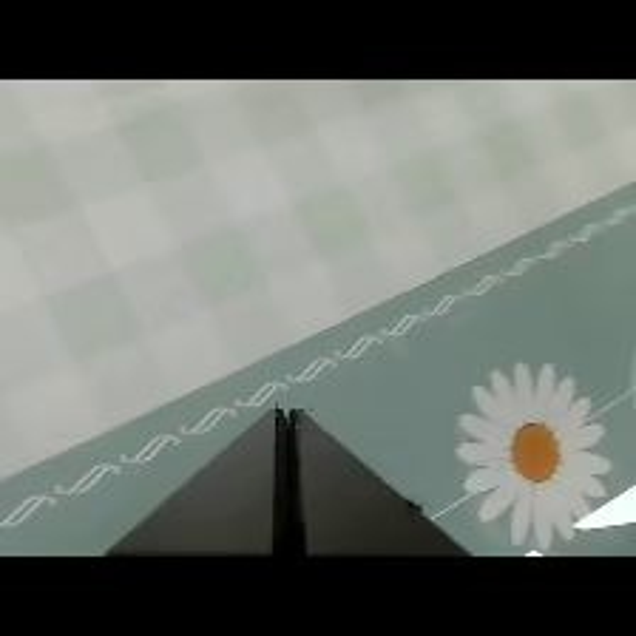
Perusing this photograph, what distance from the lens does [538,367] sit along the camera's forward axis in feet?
1.556

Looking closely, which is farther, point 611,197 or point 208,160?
point 611,197

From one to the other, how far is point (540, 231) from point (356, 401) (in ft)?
0.671

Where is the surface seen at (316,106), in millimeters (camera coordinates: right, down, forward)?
(13, -148, 452)

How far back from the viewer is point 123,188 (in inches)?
15.30

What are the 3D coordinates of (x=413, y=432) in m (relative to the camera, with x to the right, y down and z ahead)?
(0.073, 0.065, 0.427)

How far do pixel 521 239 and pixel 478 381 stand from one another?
11.6 cm

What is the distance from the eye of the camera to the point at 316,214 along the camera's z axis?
0.434 metres

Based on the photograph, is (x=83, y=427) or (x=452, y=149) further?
(x=452, y=149)

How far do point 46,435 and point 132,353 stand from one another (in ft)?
0.200

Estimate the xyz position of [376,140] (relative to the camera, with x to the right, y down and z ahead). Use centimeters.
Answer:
(5.5, -12.9, 46.6)

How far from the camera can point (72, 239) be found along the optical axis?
37.2 centimetres

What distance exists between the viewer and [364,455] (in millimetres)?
412

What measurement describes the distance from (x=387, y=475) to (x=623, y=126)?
0.363 metres

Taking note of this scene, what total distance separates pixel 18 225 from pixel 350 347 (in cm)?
20.3

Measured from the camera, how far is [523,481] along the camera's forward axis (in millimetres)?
450

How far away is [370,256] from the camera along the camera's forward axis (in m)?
0.443

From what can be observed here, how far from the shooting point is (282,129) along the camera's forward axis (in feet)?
1.438

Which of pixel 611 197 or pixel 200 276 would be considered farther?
pixel 611 197

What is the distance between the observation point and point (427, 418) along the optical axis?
43.3cm
